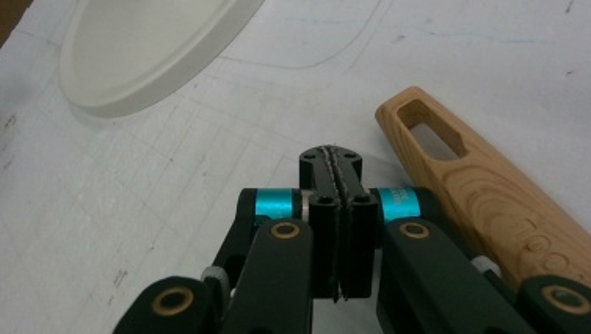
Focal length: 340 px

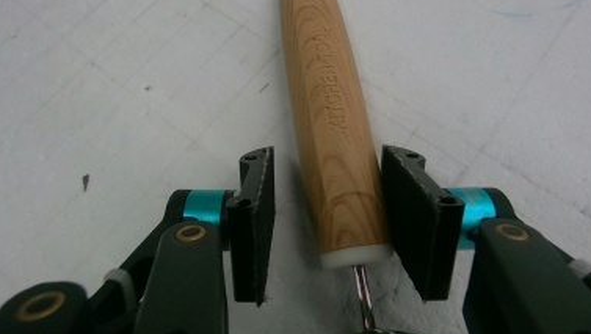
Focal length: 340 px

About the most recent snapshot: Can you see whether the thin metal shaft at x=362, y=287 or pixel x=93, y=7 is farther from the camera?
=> pixel x=93, y=7
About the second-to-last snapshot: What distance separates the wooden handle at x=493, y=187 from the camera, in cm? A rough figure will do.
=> roughly 7 cm
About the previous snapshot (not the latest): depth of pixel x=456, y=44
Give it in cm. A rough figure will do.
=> roughly 11 cm
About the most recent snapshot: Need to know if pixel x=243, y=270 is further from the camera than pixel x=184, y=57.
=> no
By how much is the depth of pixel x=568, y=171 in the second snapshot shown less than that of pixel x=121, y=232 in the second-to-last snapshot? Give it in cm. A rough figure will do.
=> 5 cm
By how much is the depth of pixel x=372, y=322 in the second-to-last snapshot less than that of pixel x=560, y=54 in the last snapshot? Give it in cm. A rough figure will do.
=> 3 cm
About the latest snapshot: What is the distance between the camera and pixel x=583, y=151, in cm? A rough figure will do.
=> roughly 11 cm
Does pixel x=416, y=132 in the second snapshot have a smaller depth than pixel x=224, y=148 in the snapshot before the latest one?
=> yes
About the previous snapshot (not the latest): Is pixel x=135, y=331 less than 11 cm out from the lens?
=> yes
